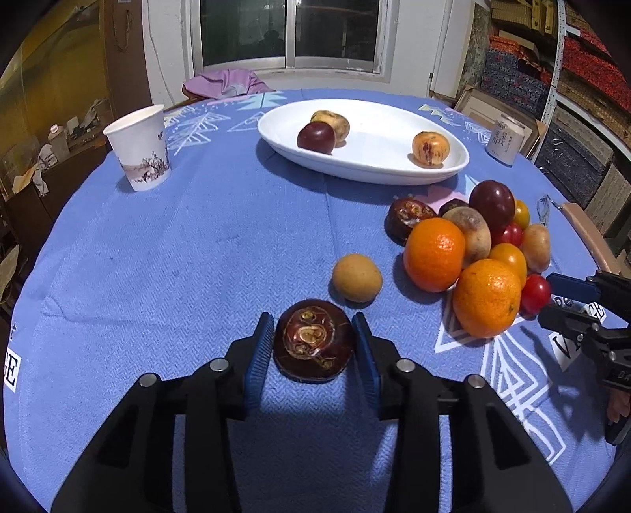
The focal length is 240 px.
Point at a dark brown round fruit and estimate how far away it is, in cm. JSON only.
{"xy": [314, 337], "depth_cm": 10.4}
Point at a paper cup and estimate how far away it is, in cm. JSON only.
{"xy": [137, 136], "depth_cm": 16.7}
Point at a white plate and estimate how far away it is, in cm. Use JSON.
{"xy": [375, 154], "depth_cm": 25.5}
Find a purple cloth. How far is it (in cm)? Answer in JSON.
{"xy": [217, 84], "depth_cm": 80.0}
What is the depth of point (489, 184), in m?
0.136
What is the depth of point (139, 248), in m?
0.158
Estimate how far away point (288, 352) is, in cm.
10.4
